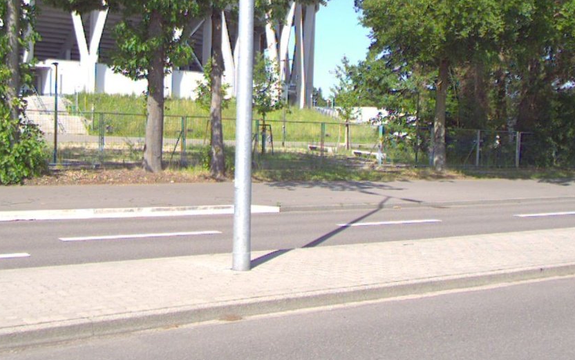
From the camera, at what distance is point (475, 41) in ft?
88.8

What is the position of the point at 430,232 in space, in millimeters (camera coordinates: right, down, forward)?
(2477, 881, 12734)

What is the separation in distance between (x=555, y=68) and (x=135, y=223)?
107 feet

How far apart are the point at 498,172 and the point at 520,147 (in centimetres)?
869

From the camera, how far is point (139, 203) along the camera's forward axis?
49.0 feet

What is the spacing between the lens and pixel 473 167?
105 feet

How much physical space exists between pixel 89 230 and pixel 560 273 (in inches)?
276

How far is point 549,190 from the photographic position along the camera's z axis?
81.7 feet

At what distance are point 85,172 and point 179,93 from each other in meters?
49.5

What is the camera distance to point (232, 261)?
764 cm

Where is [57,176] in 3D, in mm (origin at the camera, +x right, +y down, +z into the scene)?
(-6662, -83, 19021)

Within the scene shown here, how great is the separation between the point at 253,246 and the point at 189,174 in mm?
11889

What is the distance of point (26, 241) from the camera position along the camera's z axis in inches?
384

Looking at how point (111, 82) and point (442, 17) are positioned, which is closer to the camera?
point (442, 17)

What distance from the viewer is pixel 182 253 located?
27.5 feet

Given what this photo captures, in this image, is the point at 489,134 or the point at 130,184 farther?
the point at 489,134

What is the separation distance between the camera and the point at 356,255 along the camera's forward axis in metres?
8.77

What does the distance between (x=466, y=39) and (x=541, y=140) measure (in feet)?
52.1

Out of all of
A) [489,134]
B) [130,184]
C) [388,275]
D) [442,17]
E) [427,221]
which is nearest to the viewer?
[388,275]

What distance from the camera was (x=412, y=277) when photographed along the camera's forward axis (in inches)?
303

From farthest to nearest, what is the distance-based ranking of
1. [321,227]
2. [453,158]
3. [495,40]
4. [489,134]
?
[489,134], [453,158], [495,40], [321,227]

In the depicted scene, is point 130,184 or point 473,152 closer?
point 130,184

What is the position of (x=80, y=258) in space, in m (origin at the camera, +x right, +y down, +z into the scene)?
(-2.72, 1.00, 8.69)
